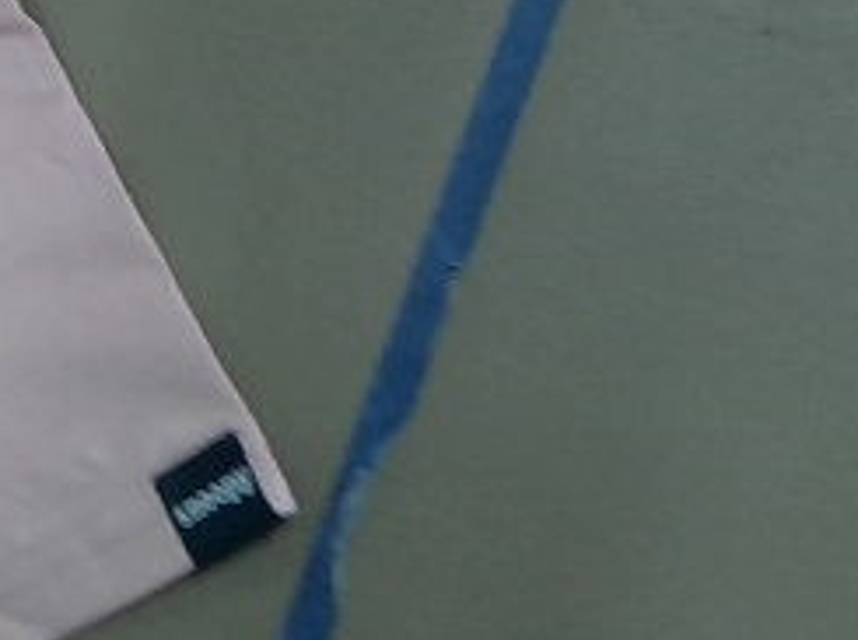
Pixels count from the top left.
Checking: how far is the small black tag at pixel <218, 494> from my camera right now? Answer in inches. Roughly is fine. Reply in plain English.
The distance between the lens and the small black tag at pixel <218, 494> is 13 inches.
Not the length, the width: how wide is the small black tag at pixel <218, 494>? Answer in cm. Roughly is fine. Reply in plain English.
To fit around the small black tag at pixel <218, 494>, the fingers should spread 2 centimeters.
